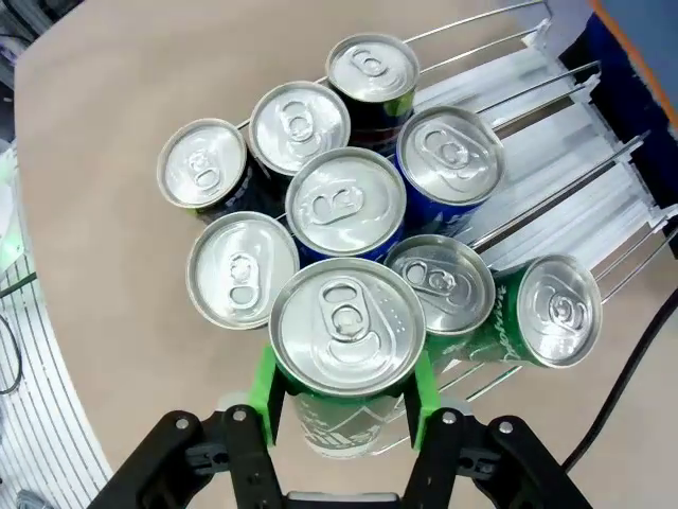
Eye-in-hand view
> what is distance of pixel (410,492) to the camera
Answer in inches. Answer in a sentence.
Measured from the camera, pixel (410,492) is 3.0 inches away.
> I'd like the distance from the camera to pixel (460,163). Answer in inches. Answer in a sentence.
From the viewpoint of this photo, pixel (460,163) is 6.5 inches away.
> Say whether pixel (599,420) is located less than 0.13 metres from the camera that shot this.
No.
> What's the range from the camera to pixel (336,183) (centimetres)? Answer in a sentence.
Pixel (336,183) has a depth from the camera of 16.5 centimetres.
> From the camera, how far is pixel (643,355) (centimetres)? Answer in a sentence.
The estimated depth of pixel (643,355) from the camera is 27.0 centimetres.
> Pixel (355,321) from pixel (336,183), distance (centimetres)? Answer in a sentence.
The real-world distance between pixel (355,321) and pixel (336,183) is approximately 7.3 centimetres.
